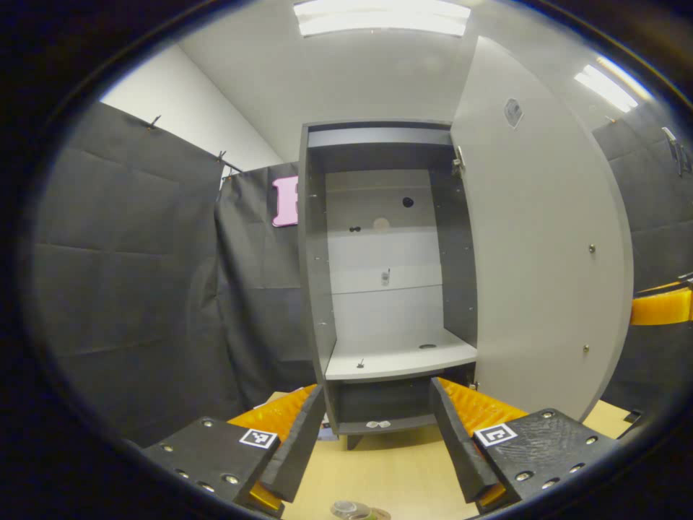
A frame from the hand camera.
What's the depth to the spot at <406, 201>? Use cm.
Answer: 70.3 centimeters
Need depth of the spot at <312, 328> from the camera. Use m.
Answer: 0.424 meters
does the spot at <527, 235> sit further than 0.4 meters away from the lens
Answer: nope
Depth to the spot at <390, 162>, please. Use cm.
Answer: 62.4 centimeters
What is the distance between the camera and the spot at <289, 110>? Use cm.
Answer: 173.5 centimeters
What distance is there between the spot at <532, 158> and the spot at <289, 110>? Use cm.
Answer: 226.8 centimeters
